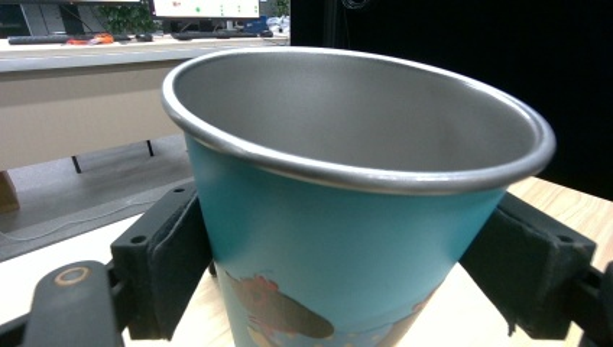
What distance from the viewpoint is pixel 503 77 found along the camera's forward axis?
0.82 meters

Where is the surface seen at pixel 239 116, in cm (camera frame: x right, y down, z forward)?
(-2.2, -1.9, 10.2)

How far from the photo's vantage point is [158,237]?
0.07 meters

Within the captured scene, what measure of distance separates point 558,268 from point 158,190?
1.91 m

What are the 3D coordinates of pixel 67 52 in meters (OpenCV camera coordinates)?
(-0.910, -0.460, 1.182)

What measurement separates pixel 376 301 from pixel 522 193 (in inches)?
20.02

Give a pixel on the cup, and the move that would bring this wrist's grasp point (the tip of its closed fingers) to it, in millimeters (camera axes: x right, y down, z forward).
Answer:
(347, 239), offset (-3, 3, -61)

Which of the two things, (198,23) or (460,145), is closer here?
(460,145)

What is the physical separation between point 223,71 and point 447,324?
0.30 m

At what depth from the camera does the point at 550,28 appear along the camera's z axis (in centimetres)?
70.5

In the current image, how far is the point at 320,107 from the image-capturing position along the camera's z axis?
0.13 m

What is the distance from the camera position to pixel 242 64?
97 mm

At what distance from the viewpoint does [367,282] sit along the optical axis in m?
0.06

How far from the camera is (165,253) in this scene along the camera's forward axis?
0.07 m

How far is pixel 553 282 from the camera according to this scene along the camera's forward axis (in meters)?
0.07

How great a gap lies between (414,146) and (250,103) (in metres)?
0.06

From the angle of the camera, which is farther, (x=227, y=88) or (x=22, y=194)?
(x=22, y=194)

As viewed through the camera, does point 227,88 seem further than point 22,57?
No
